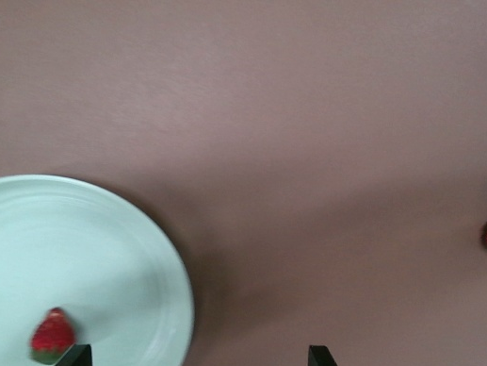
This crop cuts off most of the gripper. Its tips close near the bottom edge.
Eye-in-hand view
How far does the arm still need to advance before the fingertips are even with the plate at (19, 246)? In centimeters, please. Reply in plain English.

The gripper's remaining advance to be level with the plate at (19, 246) is 9.5 centimeters.

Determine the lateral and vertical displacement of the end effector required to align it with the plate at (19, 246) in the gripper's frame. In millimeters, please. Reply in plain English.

Aligning the claw with the plate at (19, 246) in the gripper frame takes 135 millimeters left and 32 millimeters up.

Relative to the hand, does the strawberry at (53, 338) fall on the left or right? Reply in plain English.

To grasp the strawberry at (53, 338), the jaws have to slide left.

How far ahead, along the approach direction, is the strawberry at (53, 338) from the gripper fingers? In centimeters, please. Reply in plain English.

In the gripper's forward direction, the gap from the tips to the strawberry at (53, 338) measures 8.2 centimeters.

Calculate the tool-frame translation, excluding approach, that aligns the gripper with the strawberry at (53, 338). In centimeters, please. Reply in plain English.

In the tool frame, pointing the fingers straight at the strawberry at (53, 338) calls for a shift of 10.7 centimeters left and 2.9 centimeters down.

